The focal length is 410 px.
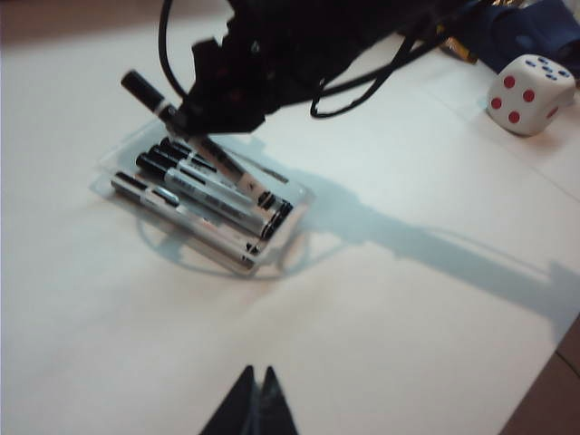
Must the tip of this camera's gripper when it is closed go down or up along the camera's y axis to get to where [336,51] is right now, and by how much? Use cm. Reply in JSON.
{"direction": "up", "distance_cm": 13.2}

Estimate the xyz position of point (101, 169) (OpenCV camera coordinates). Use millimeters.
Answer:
(-181, -46, 380)

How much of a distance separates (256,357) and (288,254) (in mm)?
99

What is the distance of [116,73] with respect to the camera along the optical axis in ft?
1.557

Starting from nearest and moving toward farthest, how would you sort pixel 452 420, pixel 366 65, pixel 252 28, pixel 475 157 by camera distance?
pixel 252 28 → pixel 452 420 → pixel 475 157 → pixel 366 65

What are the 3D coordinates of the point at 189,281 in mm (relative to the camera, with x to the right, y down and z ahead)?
(-86, 50, 327)

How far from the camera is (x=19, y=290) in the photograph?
29.3cm

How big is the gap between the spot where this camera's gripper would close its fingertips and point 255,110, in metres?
0.195

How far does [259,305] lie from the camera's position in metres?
0.326

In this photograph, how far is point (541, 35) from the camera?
0.651 metres

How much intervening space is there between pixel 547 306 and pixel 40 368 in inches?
16.66

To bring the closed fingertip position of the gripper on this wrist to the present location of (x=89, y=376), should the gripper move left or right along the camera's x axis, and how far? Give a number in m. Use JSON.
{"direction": "left", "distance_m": 0.125}

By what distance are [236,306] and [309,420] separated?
9.8 cm

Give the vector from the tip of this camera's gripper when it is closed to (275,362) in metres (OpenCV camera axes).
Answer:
(-0.007, 0.067, 0.205)

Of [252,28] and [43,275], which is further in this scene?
[43,275]

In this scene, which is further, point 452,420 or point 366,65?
point 366,65

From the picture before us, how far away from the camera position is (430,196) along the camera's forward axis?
0.462m

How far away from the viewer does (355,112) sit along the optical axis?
1.759ft

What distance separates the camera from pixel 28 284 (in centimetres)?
29.7

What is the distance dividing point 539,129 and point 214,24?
490mm

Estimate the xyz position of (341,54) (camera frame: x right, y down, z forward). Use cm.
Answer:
(2.5, -9.3, 23.4)

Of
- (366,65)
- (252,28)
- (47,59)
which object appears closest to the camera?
(252,28)

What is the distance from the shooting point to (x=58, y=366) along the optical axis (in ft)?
0.875

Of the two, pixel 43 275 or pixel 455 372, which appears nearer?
pixel 43 275

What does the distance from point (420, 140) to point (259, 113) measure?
32.8 cm

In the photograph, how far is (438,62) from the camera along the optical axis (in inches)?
27.19

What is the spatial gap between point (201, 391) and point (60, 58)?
0.409 meters
